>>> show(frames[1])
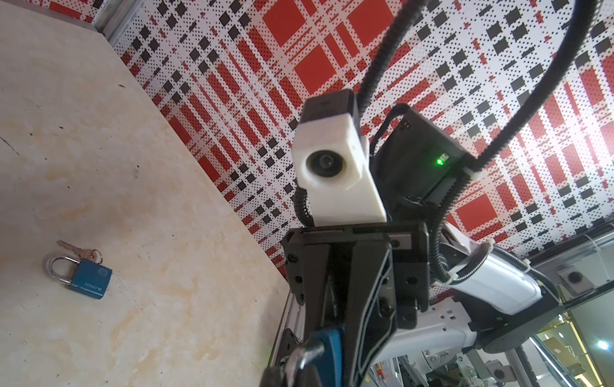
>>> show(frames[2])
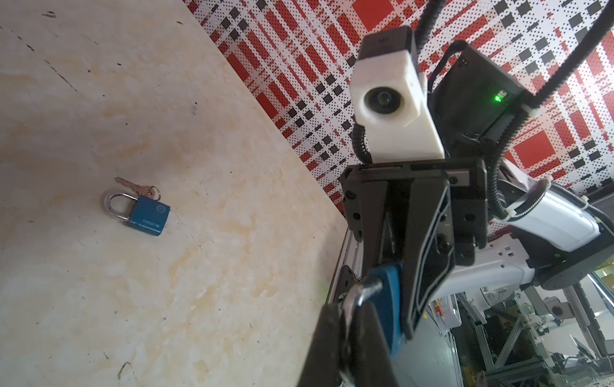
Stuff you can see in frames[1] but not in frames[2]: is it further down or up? up
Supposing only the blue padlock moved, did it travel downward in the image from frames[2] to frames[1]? yes
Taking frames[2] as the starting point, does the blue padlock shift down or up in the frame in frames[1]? down
